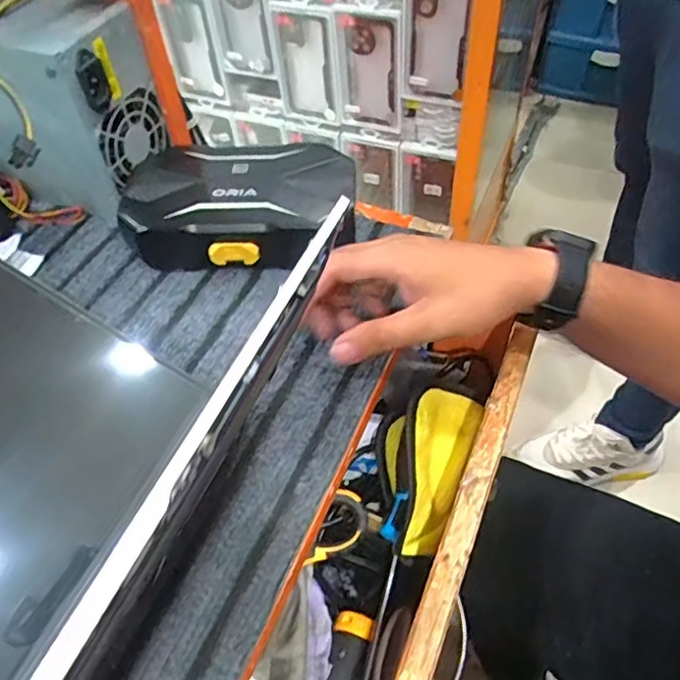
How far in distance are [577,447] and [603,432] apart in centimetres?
5.8

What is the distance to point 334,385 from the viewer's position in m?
0.400

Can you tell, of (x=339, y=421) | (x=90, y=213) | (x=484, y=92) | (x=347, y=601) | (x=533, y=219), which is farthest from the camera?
(x=533, y=219)

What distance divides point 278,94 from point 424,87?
27.0 centimetres

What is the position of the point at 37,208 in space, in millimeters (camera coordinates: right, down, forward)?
(-277, -120, 537)

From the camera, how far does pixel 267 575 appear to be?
12.83 inches

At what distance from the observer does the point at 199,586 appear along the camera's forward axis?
32.3 centimetres

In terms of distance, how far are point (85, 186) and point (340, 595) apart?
0.399 meters

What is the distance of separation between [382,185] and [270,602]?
885 millimetres

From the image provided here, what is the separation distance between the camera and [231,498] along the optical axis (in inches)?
13.97

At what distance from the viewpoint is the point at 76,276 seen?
479 millimetres

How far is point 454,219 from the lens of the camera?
1.067 meters

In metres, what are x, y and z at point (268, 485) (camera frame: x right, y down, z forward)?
(-0.044, 0.089, 0.358)

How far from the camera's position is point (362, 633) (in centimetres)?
41.7

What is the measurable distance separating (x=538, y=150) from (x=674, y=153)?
49.39 inches

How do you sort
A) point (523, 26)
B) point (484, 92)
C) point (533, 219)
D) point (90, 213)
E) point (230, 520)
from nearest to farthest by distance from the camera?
point (230, 520)
point (90, 213)
point (484, 92)
point (533, 219)
point (523, 26)

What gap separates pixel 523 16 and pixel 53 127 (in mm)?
1743

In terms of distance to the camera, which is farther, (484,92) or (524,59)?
(524,59)

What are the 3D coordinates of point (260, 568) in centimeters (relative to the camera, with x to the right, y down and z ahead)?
(-4.4, 12.8, 32.8)

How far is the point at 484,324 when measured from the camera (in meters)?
0.363

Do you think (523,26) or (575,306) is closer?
(575,306)

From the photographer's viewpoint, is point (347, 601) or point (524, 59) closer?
point (347, 601)

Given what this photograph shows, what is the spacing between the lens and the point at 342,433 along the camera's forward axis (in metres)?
0.378
